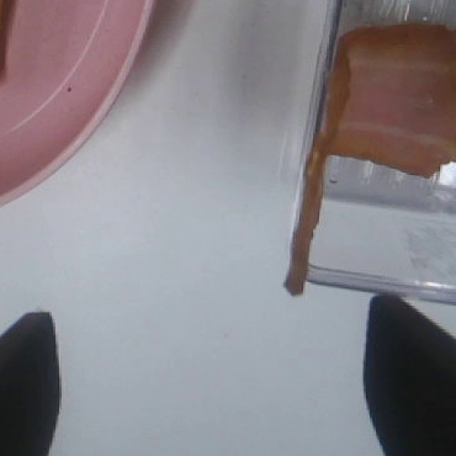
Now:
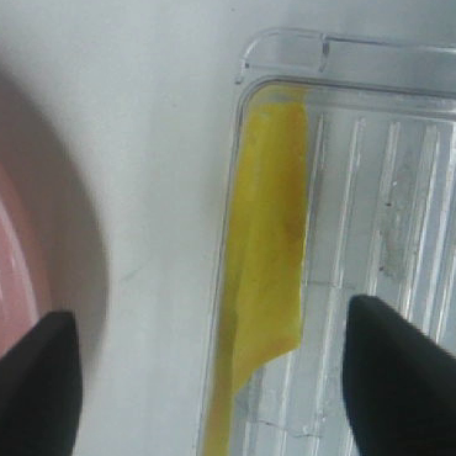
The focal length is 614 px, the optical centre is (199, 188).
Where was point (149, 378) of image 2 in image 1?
out of view
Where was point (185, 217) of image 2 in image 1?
out of view
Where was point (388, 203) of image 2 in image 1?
out of view
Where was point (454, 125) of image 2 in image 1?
out of view
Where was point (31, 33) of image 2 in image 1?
out of view
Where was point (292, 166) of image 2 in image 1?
out of view
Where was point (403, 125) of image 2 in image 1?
out of view
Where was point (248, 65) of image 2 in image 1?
out of view
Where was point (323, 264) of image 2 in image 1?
out of view
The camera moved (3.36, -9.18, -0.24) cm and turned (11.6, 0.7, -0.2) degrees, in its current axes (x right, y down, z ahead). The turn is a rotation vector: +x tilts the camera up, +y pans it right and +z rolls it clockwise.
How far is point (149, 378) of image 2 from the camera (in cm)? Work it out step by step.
Same point in image 1: out of view, so can't triangulate
Depth ~ 21.4 cm
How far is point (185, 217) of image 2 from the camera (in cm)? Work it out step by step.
Same point in image 1: out of view, so can't triangulate
Depth ~ 20.4 cm
